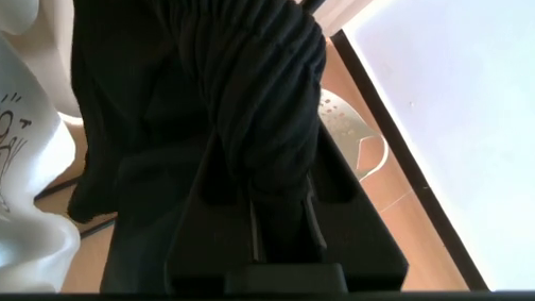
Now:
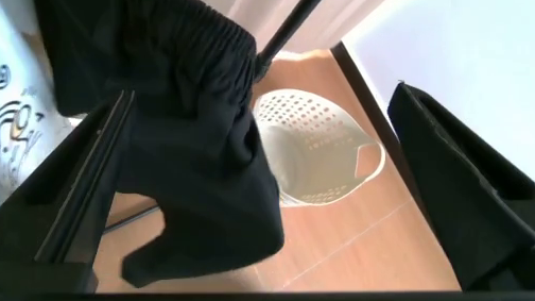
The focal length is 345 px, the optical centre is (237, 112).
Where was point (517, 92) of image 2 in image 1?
[525, 82]
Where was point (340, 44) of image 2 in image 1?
[340, 32]
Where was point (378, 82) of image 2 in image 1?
[379, 71]
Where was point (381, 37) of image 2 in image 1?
[383, 25]
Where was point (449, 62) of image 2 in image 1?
[454, 51]
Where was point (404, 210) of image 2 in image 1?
[405, 201]
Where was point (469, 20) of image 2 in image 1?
[476, 8]
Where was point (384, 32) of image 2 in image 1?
[387, 20]
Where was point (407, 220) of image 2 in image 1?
[407, 212]
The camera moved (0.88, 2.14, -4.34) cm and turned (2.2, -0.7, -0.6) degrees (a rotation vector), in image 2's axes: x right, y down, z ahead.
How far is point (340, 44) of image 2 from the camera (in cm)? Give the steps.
Match in image 1: (340, 32)
Lens distortion: small
Corrected for the turn = (340, 32) rotated by (-2.2, 0.7, 0.6) degrees = (345, 47)
Disparity in x = 345 - 340 = 5 px, too small to triangulate
Depth: about 169.5 cm
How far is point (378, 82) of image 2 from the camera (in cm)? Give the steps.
Match in image 1: (379, 71)
Lens distortion: small
Corrected for the turn = (379, 71) rotated by (-2.2, 0.7, 0.6) degrees = (384, 86)
Disparity in x = 384 - 378 = 6 px, too small to triangulate
Depth: about 158.4 cm
